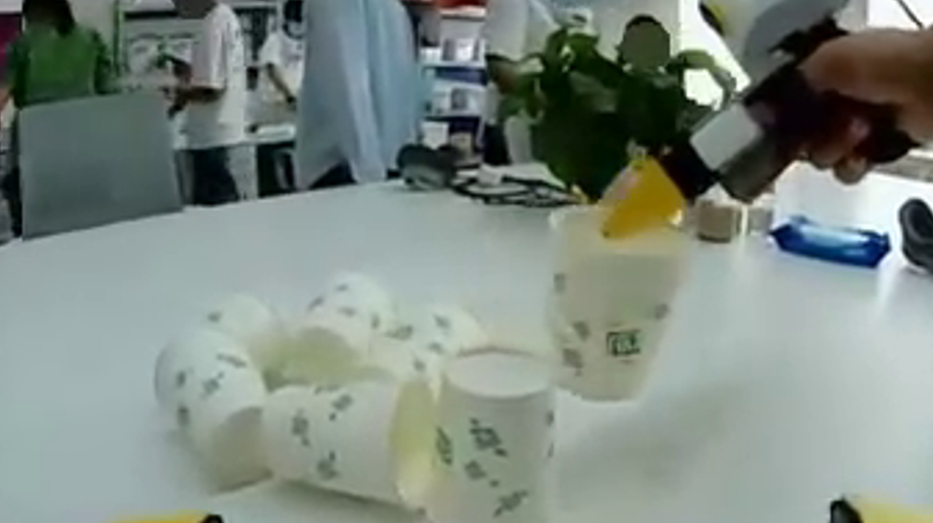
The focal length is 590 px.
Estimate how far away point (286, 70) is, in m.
3.857
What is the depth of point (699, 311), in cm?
57.5
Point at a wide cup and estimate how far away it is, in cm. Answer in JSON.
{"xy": [358, 438], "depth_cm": 26.9}
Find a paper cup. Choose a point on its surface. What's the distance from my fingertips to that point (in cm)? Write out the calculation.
Where the fingertips would meet: pixel (512, 467), depth ≈ 12.4 cm
Paper cup: pixel (610, 300), depth ≈ 27.5 cm
Ahead = object depth − fingertip depth = 27.5 − 12.4 = 15.1 cm
Right of the fingertips ≈ 4.4 cm
Down from the fingertips ≈ -2.3 cm
Straight-line distance = √(ahead² + right² + down²) = √(15.1² + 4.4² + (-2.3)²) = 15.9 cm
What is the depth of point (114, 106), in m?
1.242
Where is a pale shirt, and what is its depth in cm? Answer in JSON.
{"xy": [364, 76], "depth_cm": 140.4}
